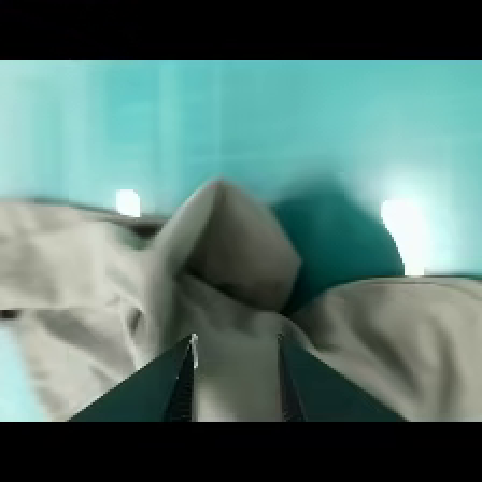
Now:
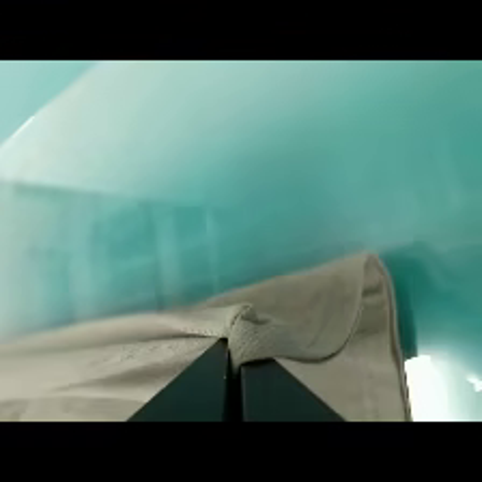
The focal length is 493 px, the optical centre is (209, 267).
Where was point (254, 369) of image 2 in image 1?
on the gripper
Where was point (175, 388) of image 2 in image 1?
on the gripper
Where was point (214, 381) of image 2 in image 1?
on the gripper
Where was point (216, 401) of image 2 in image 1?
on the gripper
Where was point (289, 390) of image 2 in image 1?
on the gripper
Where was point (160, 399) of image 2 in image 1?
on the gripper
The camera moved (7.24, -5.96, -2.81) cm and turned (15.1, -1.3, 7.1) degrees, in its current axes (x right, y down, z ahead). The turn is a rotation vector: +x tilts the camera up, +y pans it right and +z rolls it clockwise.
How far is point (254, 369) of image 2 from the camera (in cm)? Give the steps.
In image 1: it moves with the camera, so can't triangulate
Depth by eye ≈ 16.0 cm
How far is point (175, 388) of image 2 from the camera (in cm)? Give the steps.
In image 1: it moves with the camera, so can't triangulate
Depth by eye ≈ 14.6 cm
